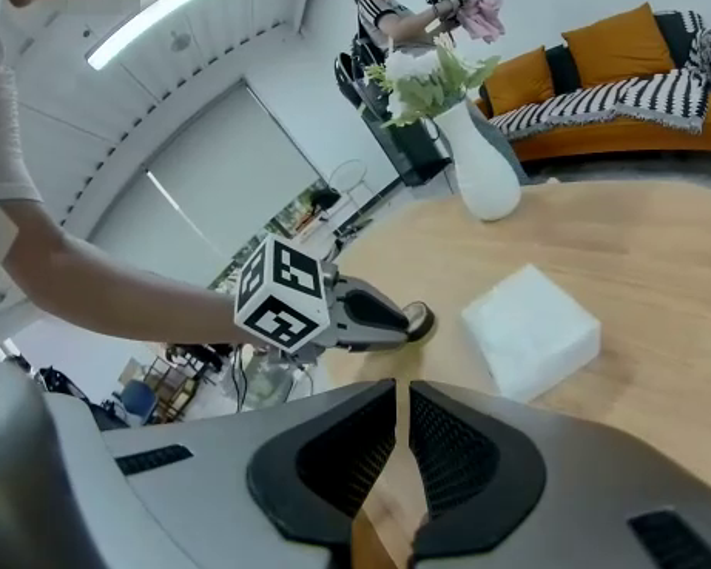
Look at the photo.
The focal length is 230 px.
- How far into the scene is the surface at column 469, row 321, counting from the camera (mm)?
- 203 mm
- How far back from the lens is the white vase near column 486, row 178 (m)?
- 0.306 m
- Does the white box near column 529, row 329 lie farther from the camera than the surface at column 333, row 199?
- No
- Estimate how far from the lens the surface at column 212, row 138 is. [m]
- 2.566 m
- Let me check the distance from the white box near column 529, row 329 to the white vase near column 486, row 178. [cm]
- 26.9 cm
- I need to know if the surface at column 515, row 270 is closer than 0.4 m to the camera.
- Yes
